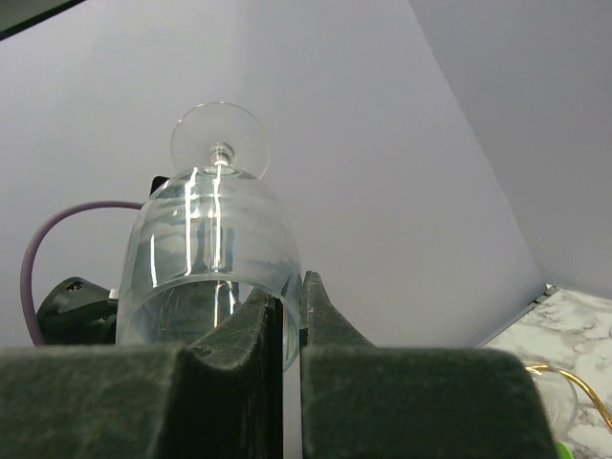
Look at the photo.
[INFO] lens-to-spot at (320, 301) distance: 107 mm
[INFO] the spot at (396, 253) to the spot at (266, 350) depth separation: 678 mm
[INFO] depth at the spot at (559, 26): 507 mm
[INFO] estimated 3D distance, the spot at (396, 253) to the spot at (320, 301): 681 mm
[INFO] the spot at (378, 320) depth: 767 mm
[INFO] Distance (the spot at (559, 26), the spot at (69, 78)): 744 mm
